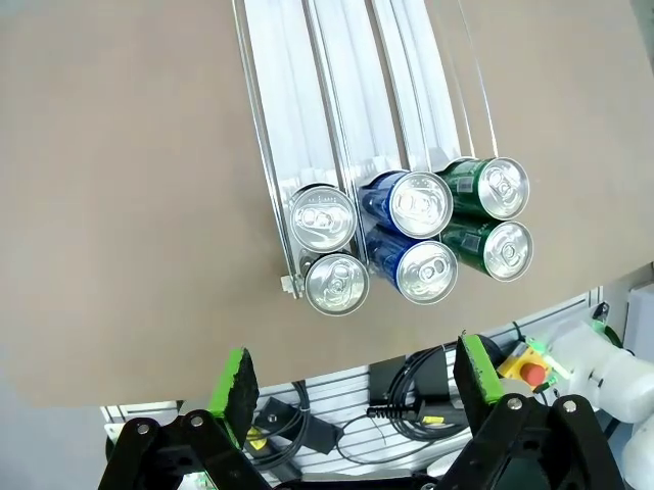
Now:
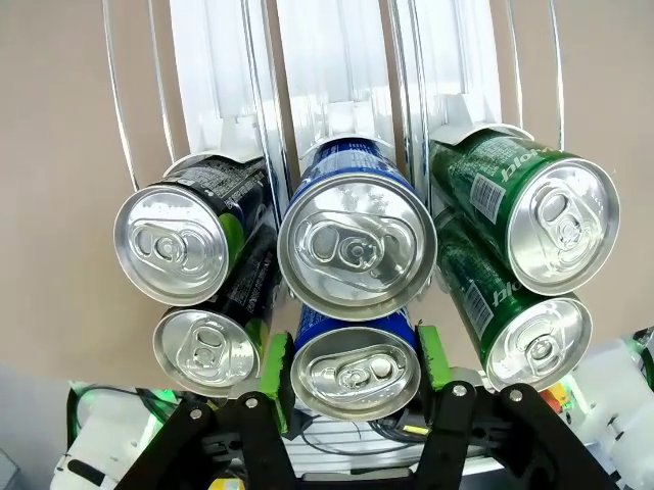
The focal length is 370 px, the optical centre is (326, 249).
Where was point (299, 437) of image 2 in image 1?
[335, 451]
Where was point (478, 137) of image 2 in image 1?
[453, 166]
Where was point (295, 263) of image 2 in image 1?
[395, 213]
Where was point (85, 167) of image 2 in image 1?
[187, 207]
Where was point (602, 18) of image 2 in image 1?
[516, 85]
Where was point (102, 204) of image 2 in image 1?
[201, 235]
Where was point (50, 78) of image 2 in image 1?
[155, 139]
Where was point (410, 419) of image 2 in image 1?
[428, 410]
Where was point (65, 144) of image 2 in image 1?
[169, 189]
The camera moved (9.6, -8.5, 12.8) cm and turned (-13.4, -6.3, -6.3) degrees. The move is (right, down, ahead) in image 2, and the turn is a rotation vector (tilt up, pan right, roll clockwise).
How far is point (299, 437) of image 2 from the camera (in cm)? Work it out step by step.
In image 1: (335, 451)
Lens distortion: too large to triangulate
Estimated depth ≈ 55.4 cm
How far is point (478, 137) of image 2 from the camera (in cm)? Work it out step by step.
In image 1: (453, 166)
Lens distortion: too large to triangulate
Estimated depth ≈ 17.0 cm
